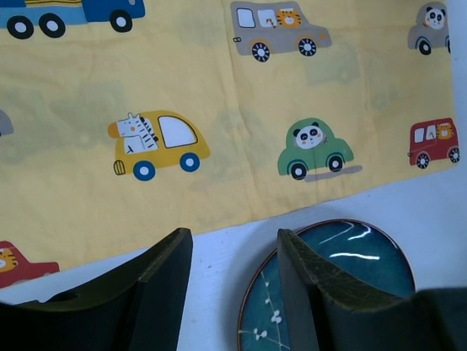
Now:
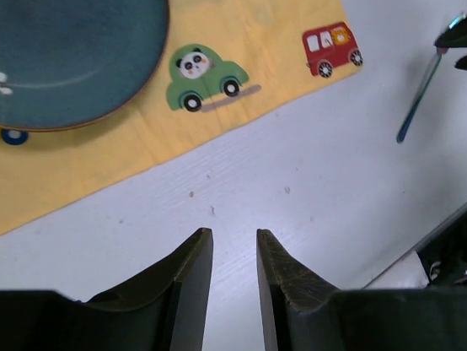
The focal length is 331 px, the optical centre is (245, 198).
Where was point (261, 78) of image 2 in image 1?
[364, 160]
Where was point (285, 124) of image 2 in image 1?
[373, 205]
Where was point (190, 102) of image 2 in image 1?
[297, 170]
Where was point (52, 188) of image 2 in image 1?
[162, 224]
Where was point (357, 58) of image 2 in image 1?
[455, 156]
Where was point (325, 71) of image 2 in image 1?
[422, 162]
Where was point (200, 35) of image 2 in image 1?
[321, 111]
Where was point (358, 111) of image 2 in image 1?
[443, 206]
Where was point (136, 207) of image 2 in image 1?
[226, 255]
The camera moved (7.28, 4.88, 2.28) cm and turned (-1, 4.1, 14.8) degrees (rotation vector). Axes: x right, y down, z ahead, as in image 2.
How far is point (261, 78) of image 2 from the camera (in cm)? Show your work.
Match in image 1: (364, 160)
Lens distortion: small
Without the rotation = (364, 160) rotated by (1, -4.1, -14.8) degrees = (324, 129)
Disparity in x = 324 - 261 = 63 px
Pixels from centre = 324 - 245 = 79 px
Depth = (focal length * move right - pixels from centre * move ahead) / disparity = (331 * 7.28 - 79 * 2.28) / 63 = (2409.68 - 180.12) / 63 = 2229.56 / 63 = 35.4 cm
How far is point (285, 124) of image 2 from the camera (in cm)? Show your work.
Match in image 1: (373, 205)
Lens distortion: small
Without the rotation = (373, 205) rotated by (1, -4.1, -14.8) degrees = (344, 170)
Disparity in x = 344 - 285 = 59 px
Pixels from centre = 344 - 245 = 99 px
Depth = (focal length * move right - pixels from centre * move ahead) / disparity = (331 * 7.28 - 99 * 2.28) / 59 = (2409.68 - 225.72) / 59 = 2183.96 / 59 = 37.0 cm
